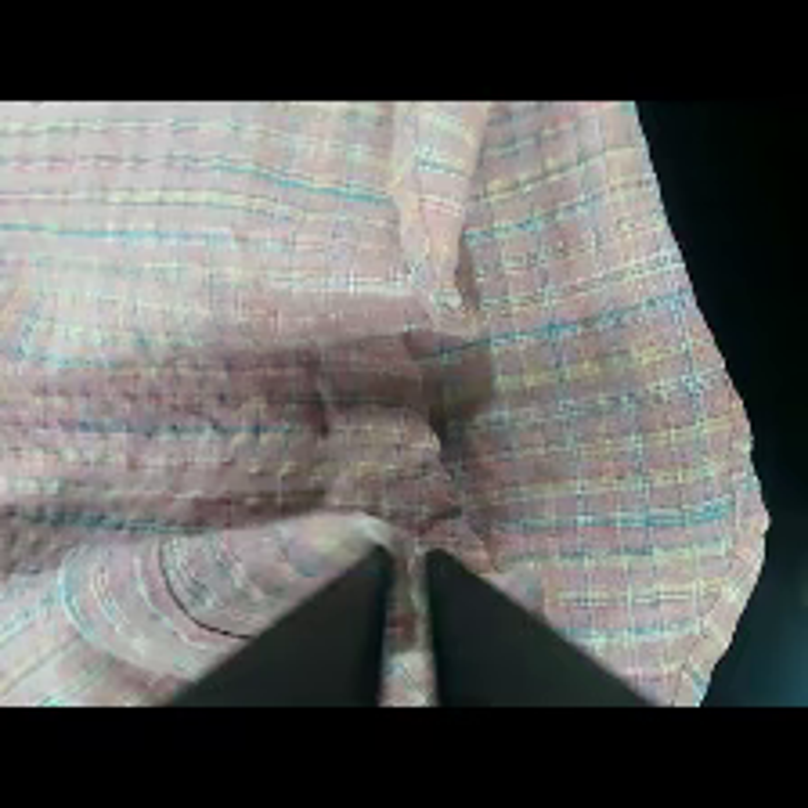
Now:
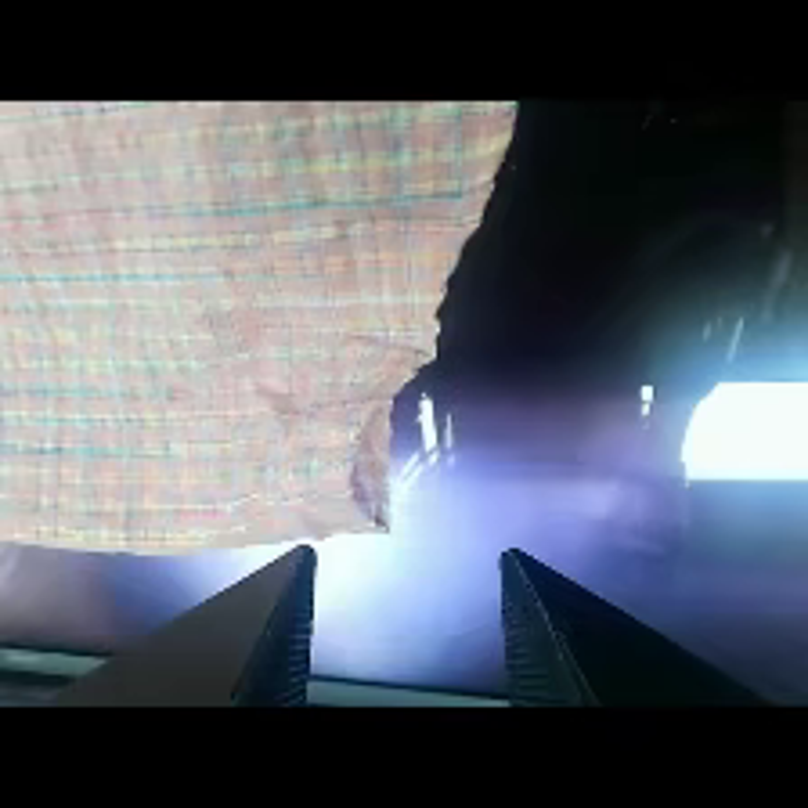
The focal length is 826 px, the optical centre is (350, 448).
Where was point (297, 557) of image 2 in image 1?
on the gripper
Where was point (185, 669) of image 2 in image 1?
on the gripper
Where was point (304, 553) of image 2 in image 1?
on the gripper
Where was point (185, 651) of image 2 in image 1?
on the gripper
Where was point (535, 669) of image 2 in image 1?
on the gripper
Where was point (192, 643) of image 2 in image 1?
on the gripper
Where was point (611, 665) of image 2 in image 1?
on the gripper
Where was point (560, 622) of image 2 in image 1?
on the gripper
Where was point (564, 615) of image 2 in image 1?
on the gripper
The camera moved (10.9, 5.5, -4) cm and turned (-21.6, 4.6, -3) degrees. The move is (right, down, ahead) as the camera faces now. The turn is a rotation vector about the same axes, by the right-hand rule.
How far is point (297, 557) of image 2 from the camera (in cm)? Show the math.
In image 1: it moves with the camera, so can't triangulate
Estimated depth ≈ 15.9 cm
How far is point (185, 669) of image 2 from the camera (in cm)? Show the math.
In image 1: it moves with the camera, so can't triangulate
Estimated depth ≈ 10.9 cm
